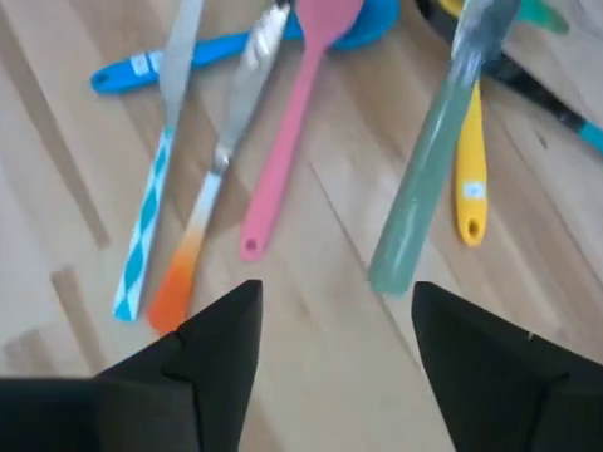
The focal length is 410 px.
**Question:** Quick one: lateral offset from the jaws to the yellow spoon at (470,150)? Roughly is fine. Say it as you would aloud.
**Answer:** Right nine centimetres.

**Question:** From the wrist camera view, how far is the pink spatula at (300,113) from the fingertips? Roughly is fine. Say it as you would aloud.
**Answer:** Seventeen centimetres.

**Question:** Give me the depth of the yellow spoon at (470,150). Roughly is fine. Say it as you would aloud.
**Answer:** Twenty-five centimetres.

